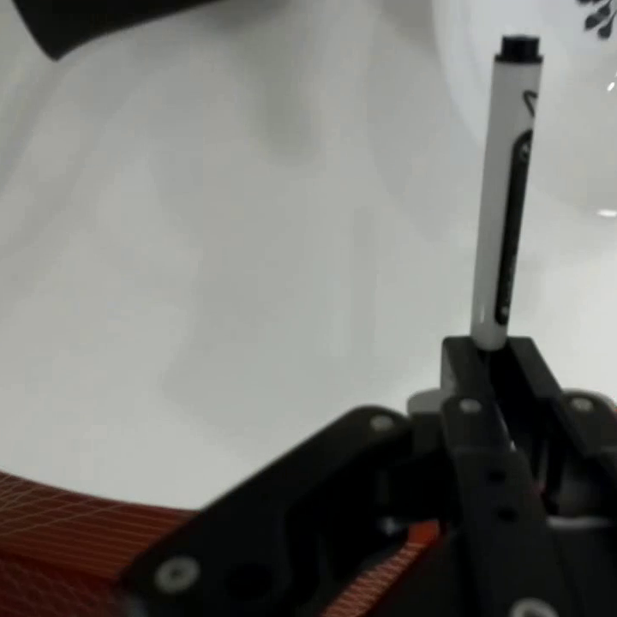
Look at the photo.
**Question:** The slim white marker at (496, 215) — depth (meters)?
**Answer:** about 0.143 m

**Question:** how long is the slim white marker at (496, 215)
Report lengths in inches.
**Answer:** about 2.9 in

